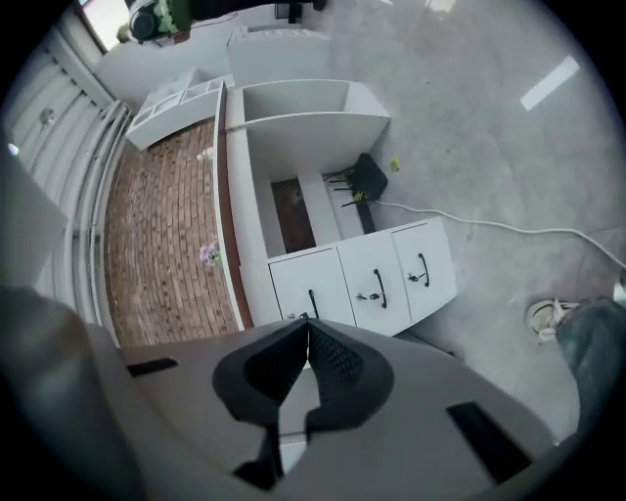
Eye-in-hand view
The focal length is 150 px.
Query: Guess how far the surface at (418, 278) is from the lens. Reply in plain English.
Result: The depth is 0.399 metres.
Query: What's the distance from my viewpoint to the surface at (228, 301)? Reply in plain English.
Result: I'd say 0.854 metres.
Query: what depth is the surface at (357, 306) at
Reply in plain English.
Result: Somewhere near 0.386 metres.
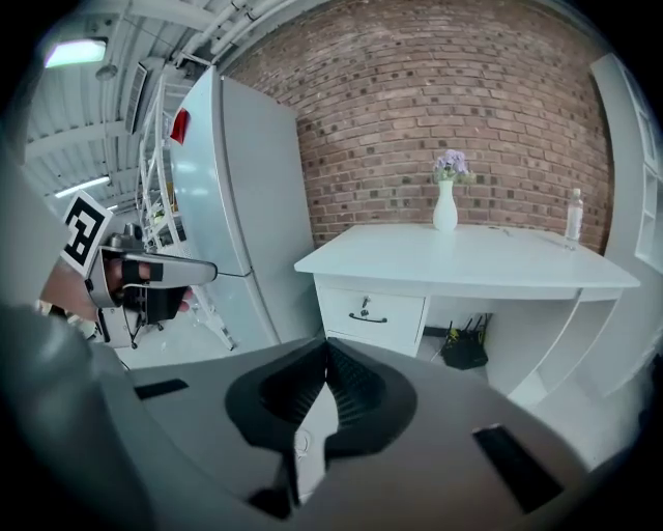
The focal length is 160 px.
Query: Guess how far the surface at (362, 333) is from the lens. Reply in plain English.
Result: The depth is 0.485 metres.
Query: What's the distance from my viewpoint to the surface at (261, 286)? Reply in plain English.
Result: I'd say 0.630 metres.
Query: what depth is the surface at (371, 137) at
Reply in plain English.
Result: Somewhere near 0.679 metres.
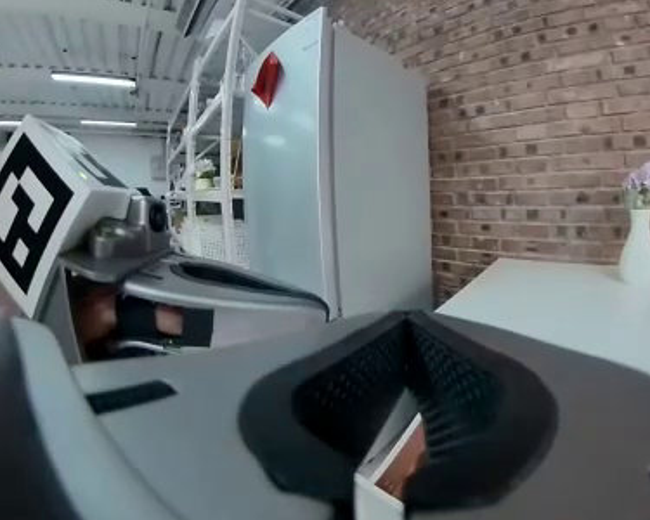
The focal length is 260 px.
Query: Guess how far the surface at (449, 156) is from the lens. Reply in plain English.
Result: The depth is 0.909 metres.
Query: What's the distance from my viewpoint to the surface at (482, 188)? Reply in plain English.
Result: I'd say 0.833 metres.
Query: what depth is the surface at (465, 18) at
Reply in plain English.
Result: Somewhere near 0.661 metres.
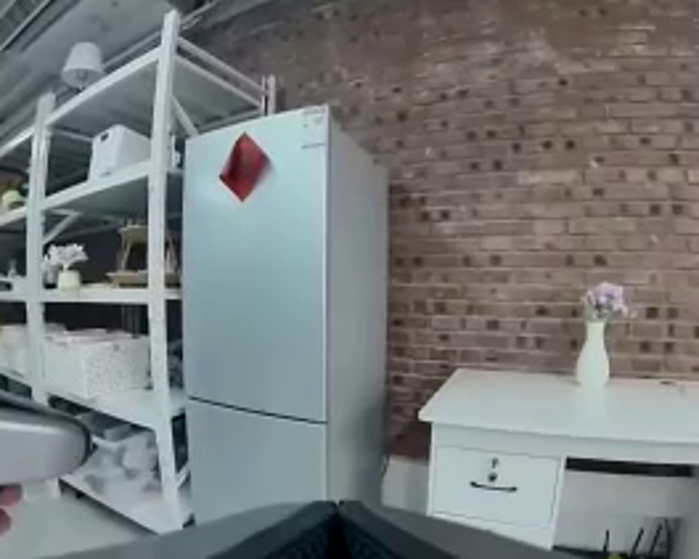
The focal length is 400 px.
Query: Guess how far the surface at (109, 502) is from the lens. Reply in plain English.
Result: The depth is 1.338 metres.
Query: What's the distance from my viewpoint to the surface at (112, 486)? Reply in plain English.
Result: I'd say 1.401 metres.
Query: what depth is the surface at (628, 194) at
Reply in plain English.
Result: Somewhere near 1.237 metres.
